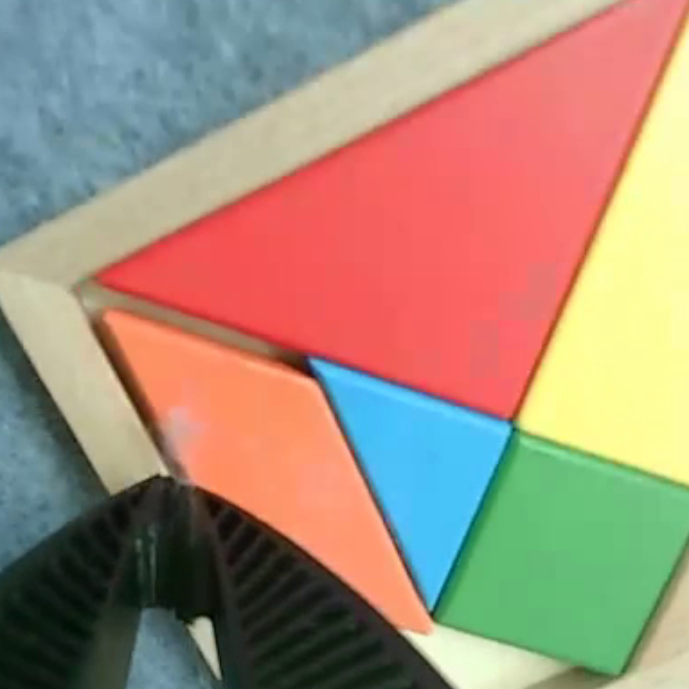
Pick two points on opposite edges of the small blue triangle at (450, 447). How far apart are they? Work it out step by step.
Physical size ≈ 2.3 cm
Opposite edges: (372, 485), (506, 421)
Apparent size = √((506 − 372)² + (485 − 421)²) = 148 px
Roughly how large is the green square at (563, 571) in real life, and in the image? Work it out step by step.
Physical size ≈ 3.4 cm
Opposite edges: (530, 648), (611, 463)
Apparent size = √((611 − 530)² + (648 − 463)²) = 202 px
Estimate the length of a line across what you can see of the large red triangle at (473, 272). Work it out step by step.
Physical size ≈ 4.4 cm
Opposite edges: (395, 120), (528, 380)
Apparent size = √((528 − 395)² + (380 − 120)²) = 292 px
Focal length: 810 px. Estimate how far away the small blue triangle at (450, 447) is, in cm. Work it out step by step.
Depth = focal length × physical size / apparent size = 810 × 2.3 / 148 = 12.6 cm
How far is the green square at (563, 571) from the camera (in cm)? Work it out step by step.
Depth = focal length × physical size / apparent size = 810 × 3.4 / 202 = 13.6 cm
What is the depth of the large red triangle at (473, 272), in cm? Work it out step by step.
Depth = focal length × physical size / apparent size = 810 × 4.4 / 292 = 12.2 cm
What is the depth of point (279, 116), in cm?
11.6
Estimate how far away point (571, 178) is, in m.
0.12
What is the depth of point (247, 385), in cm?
12.6
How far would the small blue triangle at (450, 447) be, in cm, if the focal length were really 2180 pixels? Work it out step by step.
Depth = focal length × physical size / apparent size = 2180 × 2.3 / 148 = 33.9 cm
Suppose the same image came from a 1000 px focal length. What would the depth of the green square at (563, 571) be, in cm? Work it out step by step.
Depth = focal length × physical size / apparent size = 1000 × 3.4 / 202 = 16.8 cm
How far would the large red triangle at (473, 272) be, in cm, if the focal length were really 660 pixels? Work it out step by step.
Depth = focal length × physical size / apparent size = 660 × 4.4 / 292 = 9.9 cm
